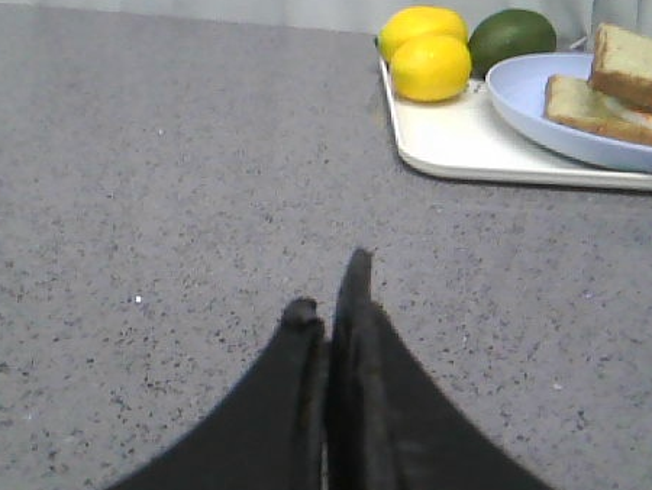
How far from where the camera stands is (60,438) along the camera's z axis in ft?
0.89

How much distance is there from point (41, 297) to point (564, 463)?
239 millimetres

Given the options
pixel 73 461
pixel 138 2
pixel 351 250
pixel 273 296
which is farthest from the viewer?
pixel 138 2

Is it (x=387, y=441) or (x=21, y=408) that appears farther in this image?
(x=21, y=408)

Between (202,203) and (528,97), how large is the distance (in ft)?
1.04

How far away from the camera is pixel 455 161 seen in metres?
0.50

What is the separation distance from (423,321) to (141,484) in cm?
28.2

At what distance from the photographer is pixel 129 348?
1.029ft

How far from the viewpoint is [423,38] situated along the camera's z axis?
22.96 inches

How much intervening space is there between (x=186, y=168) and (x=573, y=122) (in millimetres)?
281

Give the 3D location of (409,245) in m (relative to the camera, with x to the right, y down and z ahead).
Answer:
(0.047, 0.000, 0.398)

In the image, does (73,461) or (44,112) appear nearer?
(73,461)

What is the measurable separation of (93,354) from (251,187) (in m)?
0.17

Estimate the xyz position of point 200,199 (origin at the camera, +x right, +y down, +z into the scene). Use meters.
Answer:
(-0.076, -0.028, 0.431)

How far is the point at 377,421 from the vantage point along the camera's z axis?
0.274 feet

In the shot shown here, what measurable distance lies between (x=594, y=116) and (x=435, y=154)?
124mm

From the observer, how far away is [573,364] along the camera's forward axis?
1.064 ft

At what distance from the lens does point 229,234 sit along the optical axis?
0.40 m

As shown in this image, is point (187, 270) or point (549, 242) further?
point (549, 242)

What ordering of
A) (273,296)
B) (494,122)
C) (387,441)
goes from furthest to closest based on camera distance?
(494,122), (273,296), (387,441)

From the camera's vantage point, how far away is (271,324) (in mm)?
334

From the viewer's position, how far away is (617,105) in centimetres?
51.5

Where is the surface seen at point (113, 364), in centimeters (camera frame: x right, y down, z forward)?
(-8.9, 5.0, 30.5)
